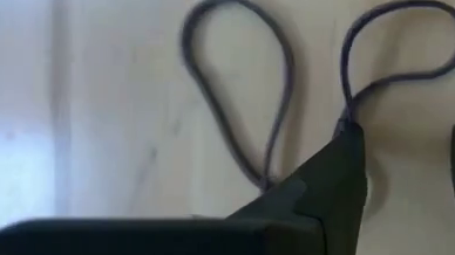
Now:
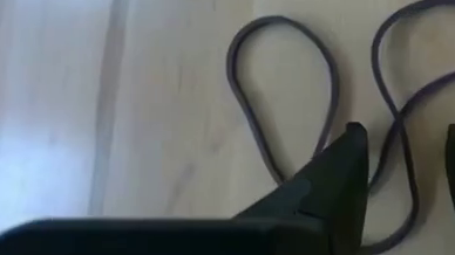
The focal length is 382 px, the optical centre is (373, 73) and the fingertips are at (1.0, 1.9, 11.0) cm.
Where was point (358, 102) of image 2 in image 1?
[313, 82]
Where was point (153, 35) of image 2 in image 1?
[102, 22]
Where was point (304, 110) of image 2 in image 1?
[260, 89]
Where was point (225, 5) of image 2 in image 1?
out of view
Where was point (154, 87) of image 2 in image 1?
[109, 74]
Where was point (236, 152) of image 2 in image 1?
[196, 132]
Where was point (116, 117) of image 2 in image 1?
[72, 109]
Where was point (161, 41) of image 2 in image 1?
[112, 27]
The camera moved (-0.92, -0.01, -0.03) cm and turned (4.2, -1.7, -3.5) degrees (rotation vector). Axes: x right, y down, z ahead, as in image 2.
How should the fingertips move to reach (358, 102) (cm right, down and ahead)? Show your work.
Match in image 1: (313, 82)
Lens distortion: small
With the camera's turn undone = (313, 82) rotated by (-4.2, 1.7, 3.5) degrees = (323, 107)
Parallax in x = 323 - 358 = -35 px
Pixels from centre = 323 - 373 = -50 px
Depth = (focal length * move right - pixels from centre * move ahead) / parallax = (382 * (-0.92) - (-50) * (-0.03)) / (-35) = (-351.44 - 1.5) / (-35) = -352.94 / (-35) = 10.1 cm
Right of the camera = (x - centre x) * depth / focal length = (358 - 373) * 10.1 / 382 = -0.4 cm
Down from the camera = (y - centre y) * depth / focal length = (102 - 73) * 10.1 / 382 = 0.8 cm
Offset = (right, down, depth) - fingertips = (-0.4, 0.8, 10.1) - (1.0, 1.9, 11.0) = (-1.4, -1.1, -0.9) cm
Would the fingertips close on that exact spot? maybe
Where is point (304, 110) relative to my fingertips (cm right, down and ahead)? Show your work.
Match in image 1: (260, 89)
Lens distortion: small
With the camera's turn undone = (260, 89) rotated by (-4.2, 1.7, 3.5) degrees = (270, 110)
Parallax in x = 270 - 304 = -34 px
Pixels from centre = 270 - 373 = -103 px
Depth = (focal length * move right - pixels from centre * move ahead) / parallax = (382 * (-0.92) - (-103) * (-0.03)) / (-34) = (-351.44 - 3.09) / (-34) = -354.53 / (-34) = 10.4 cm
Right of the camera = (x - centre x) * depth / focal length = (304 - 373) * 10.4 / 382 = -1.9 cm
Down from the camera = (y - centre y) * depth / focal length = (110 - 73) * 10.4 / 382 = 1.0 cm
Offset = (right, down, depth) - fingertips = (-1.9, 1.0, 10.4) - (1.0, 1.9, 11.0) = (-2.9, -0.9, -0.6) cm
Would the fingertips close on that exact spot? maybe
